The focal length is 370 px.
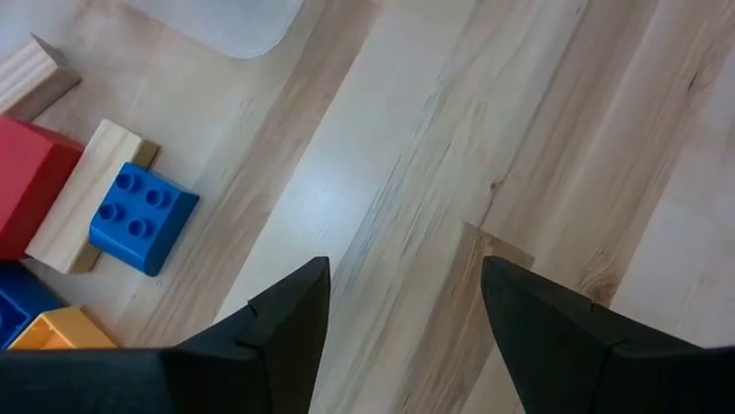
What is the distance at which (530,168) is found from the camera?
0.636 feet

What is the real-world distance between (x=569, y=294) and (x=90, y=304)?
0.221 m

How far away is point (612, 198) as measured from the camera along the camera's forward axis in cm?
19.2

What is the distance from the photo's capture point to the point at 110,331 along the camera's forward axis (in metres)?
0.190

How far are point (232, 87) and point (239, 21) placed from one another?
38mm

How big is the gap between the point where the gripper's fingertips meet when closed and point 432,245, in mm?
85

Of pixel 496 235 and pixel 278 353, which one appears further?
pixel 496 235

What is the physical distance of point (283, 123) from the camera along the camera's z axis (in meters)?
0.197

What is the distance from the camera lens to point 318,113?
197 mm

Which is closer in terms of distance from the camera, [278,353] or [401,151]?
[278,353]

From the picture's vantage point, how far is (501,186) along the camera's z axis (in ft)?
0.634

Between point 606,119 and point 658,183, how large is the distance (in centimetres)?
4.3

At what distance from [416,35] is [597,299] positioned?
16.7 centimetres

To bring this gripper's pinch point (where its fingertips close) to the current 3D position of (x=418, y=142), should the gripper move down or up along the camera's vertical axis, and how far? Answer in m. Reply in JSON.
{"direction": "up", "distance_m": 0.055}

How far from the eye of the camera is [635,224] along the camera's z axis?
19.1 cm

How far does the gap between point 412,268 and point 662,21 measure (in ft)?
0.621

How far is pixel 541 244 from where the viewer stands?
0.191 meters

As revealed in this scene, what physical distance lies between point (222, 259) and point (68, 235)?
7.3 centimetres

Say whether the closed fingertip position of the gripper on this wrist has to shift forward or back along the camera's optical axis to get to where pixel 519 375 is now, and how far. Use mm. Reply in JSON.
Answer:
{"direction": "back", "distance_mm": 24}

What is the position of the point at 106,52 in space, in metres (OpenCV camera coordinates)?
(-0.145, -0.086, 0.201)

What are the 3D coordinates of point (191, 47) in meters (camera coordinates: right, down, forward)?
(-0.098, -0.088, 0.201)

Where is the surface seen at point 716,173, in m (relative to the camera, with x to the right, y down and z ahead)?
(0.180, -0.019, 0.192)

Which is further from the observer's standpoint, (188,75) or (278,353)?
(188,75)

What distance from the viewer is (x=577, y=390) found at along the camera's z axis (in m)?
0.065

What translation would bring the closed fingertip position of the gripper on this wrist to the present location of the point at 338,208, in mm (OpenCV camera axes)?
(-27, -20, 84)
